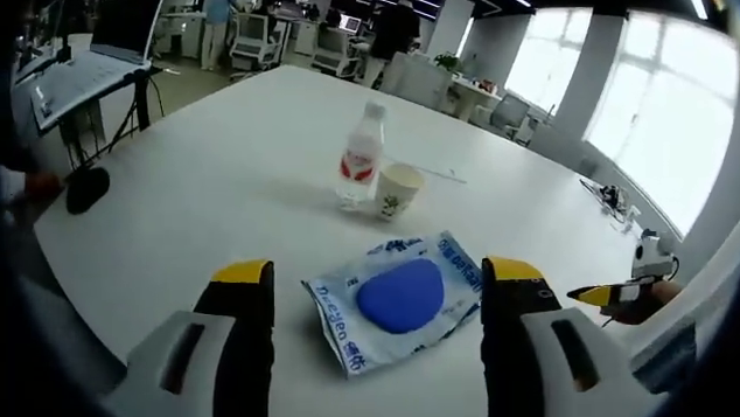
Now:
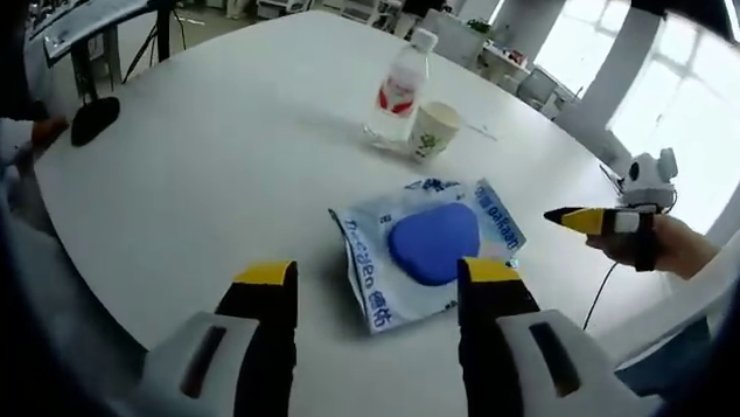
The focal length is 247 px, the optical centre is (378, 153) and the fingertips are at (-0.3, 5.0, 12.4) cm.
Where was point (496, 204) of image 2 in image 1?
[459, 254]
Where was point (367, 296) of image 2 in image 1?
[342, 346]
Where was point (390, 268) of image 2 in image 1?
[361, 322]
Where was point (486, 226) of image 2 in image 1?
[450, 275]
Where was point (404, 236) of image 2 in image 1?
[371, 295]
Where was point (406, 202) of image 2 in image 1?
[370, 266]
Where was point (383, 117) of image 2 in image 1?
[347, 184]
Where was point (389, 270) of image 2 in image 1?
[360, 324]
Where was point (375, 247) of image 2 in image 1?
[345, 306]
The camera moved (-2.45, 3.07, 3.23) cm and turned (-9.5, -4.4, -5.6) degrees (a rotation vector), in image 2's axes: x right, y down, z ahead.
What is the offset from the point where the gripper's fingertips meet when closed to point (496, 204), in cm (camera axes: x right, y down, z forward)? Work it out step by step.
In image 1: (459, 254)
Lens distortion: too large to triangulate
Depth by eye ≈ 26.9 cm
Right of the camera ≈ 14.3 cm
Down from the camera ≈ 6.2 cm
From the fingertips = (right, down, depth) − fingertips = (14.3, 6.2, 26.9) − (-0.3, 5.0, 12.4) = (14.6, 1.2, 14.5) cm
Would closing now pinch that exact spot? no
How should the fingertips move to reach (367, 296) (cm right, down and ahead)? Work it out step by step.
In image 1: (342, 346)
Lens distortion: too large to triangulate
Depth by eye ≈ 15.5 cm
Right of the camera ≈ -0.7 cm
Down from the camera ≈ 10.1 cm
From the fingertips = (right, down, depth) − fingertips = (-0.7, 10.1, 15.5) − (-0.3, 5.0, 12.4) = (-0.4, 5.1, 3.1) cm
Would closing now pinch that exact spot? no
